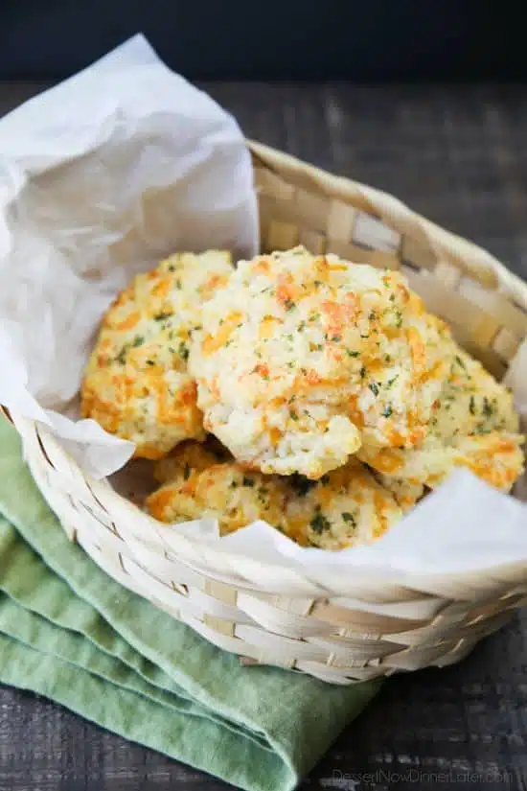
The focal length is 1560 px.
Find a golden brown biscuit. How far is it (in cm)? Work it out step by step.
Position in the image: (315, 362)
Edges: (191, 368), (447, 357)
Span in pixels = √((447 − 191)² + (368 − 357)²) = 256 px
Actual span ≈ 7.8 cm
Depth = focal length × actual span / span in pixels = 1560 × 7.8 / 256 = 47.5 cm
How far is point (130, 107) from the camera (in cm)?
54.3
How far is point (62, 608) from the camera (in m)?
0.514
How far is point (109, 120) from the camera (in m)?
0.538
